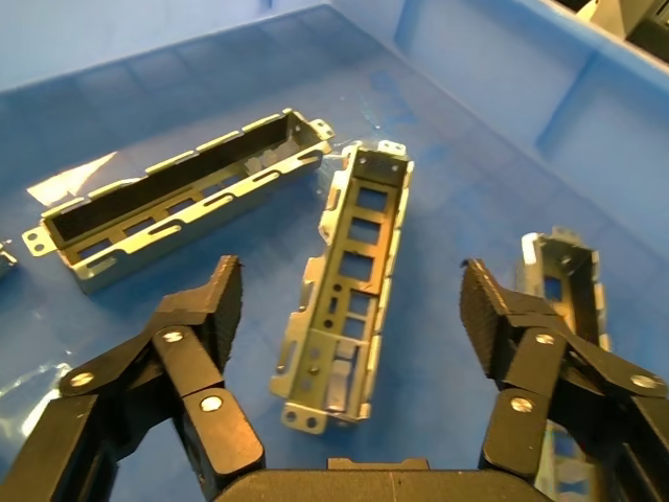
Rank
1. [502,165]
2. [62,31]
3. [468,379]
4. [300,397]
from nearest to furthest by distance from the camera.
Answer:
[300,397]
[468,379]
[62,31]
[502,165]

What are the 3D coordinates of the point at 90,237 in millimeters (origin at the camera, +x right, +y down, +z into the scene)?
(-108, -6, 200)

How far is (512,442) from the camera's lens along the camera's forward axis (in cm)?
8.0

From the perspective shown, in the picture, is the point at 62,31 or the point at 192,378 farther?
the point at 62,31

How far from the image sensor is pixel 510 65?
0.283 meters

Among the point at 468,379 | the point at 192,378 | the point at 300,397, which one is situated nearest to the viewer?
the point at 192,378

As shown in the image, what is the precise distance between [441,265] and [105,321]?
161 mm

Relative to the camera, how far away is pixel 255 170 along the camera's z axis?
23.9cm

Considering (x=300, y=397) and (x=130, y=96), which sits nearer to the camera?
(x=300, y=397)

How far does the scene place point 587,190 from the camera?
28.7 cm

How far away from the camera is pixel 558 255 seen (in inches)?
9.21

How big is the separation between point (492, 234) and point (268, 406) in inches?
6.14

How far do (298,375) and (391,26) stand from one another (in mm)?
267

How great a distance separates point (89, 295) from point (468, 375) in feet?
0.559

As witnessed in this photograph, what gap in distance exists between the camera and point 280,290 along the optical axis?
21.4cm

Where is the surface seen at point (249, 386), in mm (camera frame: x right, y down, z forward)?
(-35, 56, 186)

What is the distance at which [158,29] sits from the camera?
280 millimetres

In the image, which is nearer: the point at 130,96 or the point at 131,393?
the point at 131,393

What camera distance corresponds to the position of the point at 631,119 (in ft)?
0.822

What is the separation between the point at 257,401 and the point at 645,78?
249 millimetres

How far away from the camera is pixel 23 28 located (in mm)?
232

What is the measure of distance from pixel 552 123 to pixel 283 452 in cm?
24.5

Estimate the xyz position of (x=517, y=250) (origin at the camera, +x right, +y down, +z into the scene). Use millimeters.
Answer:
(102, 0, 256)
